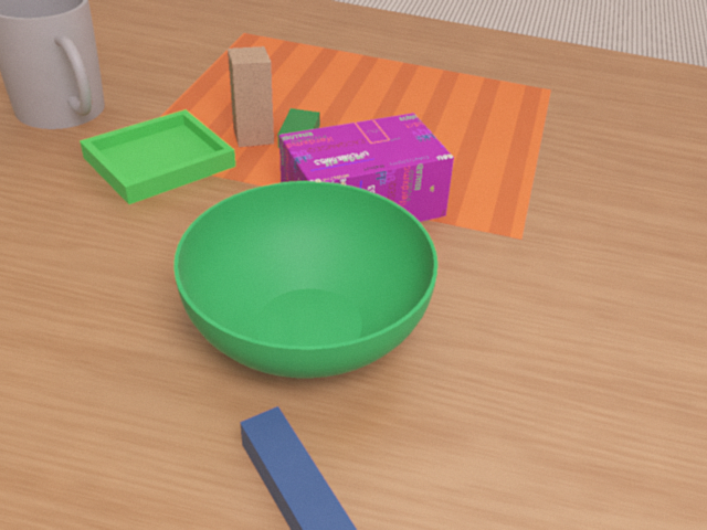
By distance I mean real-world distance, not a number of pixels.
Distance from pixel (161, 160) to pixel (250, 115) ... 0.090 m
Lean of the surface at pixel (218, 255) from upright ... 32°
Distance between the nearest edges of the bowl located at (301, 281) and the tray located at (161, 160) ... 0.126 m
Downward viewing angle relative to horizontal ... 40°
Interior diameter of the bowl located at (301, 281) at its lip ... 0.169 m
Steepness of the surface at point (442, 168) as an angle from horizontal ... 90°
